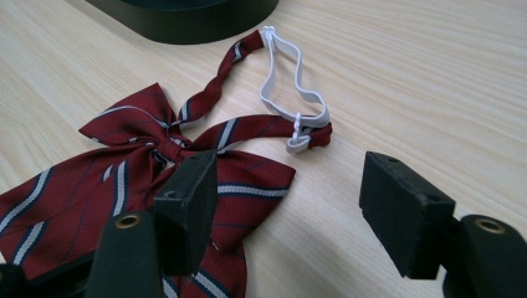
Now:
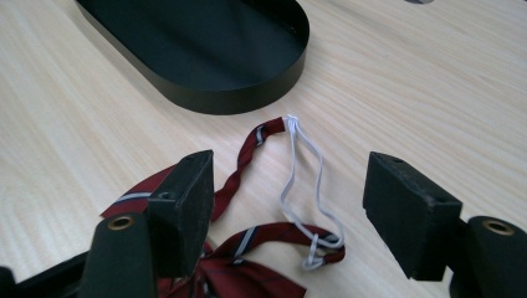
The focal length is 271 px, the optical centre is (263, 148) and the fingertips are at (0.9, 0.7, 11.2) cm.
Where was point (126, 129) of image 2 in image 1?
[105, 66]
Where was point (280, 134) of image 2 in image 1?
[259, 51]
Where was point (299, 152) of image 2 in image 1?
[279, 63]
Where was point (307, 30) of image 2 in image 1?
out of view
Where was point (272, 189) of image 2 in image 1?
[254, 95]
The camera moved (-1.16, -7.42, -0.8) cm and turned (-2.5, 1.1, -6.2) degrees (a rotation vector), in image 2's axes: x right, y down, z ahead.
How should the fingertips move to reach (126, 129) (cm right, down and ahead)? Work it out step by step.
In image 1: (105, 66)
Lens distortion: small
Corrected for the turn = (105, 66) rotated by (2.5, -1.1, 6.2) degrees = (106, 34)
Disparity in y = 34 - 129 = -95 px
Pixels from centre = 34 - 148 = -114 px
Depth = (focal length · move down - pixels from centre · move ahead) / disparity = (271 · (-7.42) - (-114) · (-0.8)) / (-95) = (-2010.82 - 91.2) / (-95) = -2102.02 / (-95) = 22.1 cm
Right of the camera = (x - centre x) · depth / focal length = (126 - 263) · 22.1 / 271 = -11.2 cm
Down from the camera = (y - centre y) · depth / focal length = (129 - 148) · 22.1 / 271 = -1.5 cm
From the fingertips = (right, down, depth) - fingertips = (-11.2, -1.5, 22.1) - (0.9, 0.7, 11.2) = (-12.1, -2.2, 10.9) cm
Would the fingertips close on that exact spot? no
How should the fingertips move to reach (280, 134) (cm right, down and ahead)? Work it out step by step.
In image 1: (259, 51)
Lens distortion: small
Corrected for the turn = (259, 51) rotated by (2.5, -1.1, 6.2) degrees = (265, 37)
Disparity in y = 37 - 134 = -97 px
Pixels from centre = 37 - 148 = -111 px
Depth = (focal length · move down - pixels from centre · move ahead) / disparity = (271 · (-7.42) - (-111) · (-0.8)) / (-97) = (-2010.82 - 88.8) / (-97) = -2099.62 / (-97) = 21.6 cm
Right of the camera = (x - centre x) · depth / focal length = (280 - 263) · 21.6 / 271 = 1.4 cm
Down from the camera = (y - centre y) · depth / focal length = (134 - 148) · 21.6 / 271 = -1.1 cm
From the fingertips = (right, down, depth) - fingertips = (1.4, -1.1, 21.6) - (0.9, 0.7, 11.2) = (0.5, -1.8, 10.4) cm
Would the fingertips close on that exact spot? no
